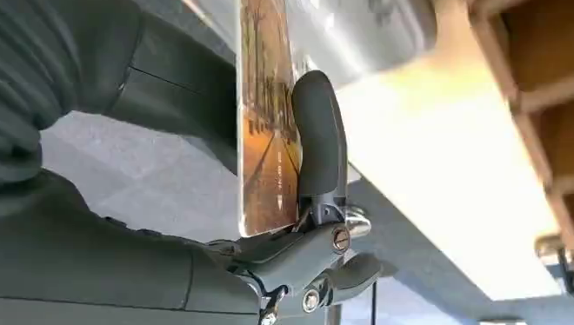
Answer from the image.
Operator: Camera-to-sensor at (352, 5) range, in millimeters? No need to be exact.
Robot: 156 mm
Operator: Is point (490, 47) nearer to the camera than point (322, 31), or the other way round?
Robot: point (490, 47)
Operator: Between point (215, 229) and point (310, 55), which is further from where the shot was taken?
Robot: point (215, 229)
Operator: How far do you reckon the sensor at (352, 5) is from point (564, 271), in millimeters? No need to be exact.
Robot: 375 mm
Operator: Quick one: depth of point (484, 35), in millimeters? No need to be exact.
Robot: 83 mm
